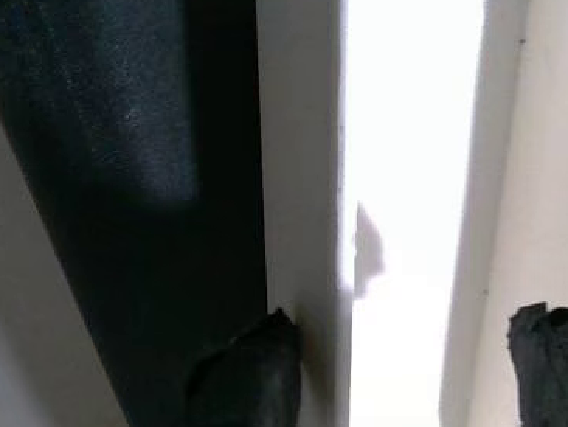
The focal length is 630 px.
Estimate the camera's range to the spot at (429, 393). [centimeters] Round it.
15 centimeters
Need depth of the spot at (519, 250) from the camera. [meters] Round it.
0.14 meters
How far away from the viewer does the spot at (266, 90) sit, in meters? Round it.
0.11 meters
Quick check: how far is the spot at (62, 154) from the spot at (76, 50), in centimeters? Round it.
2 centimeters
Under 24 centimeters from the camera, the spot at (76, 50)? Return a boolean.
True
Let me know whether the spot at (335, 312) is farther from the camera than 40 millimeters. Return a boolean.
True
